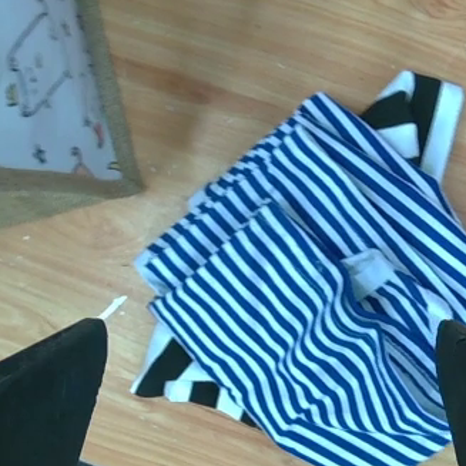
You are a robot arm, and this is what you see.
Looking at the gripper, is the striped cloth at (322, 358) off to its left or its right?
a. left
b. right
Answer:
b
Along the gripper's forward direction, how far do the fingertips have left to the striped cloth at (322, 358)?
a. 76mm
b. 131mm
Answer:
a
